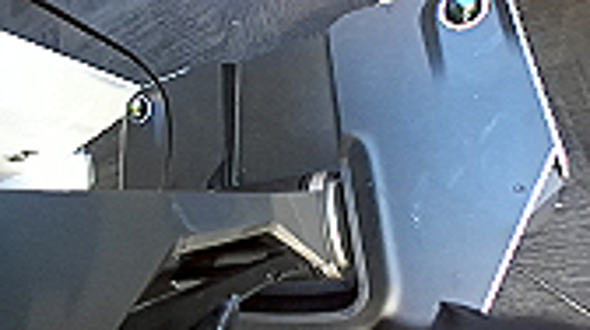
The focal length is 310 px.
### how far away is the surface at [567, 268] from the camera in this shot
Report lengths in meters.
About 0.391 m.

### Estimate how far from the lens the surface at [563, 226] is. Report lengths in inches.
Its depth is about 15.6 in.

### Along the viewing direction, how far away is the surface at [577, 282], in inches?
Depth: 15.2 in.

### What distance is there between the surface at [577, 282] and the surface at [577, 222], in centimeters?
The distance is about 7.5 cm.

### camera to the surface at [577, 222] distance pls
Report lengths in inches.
Depth: 15.4 in.

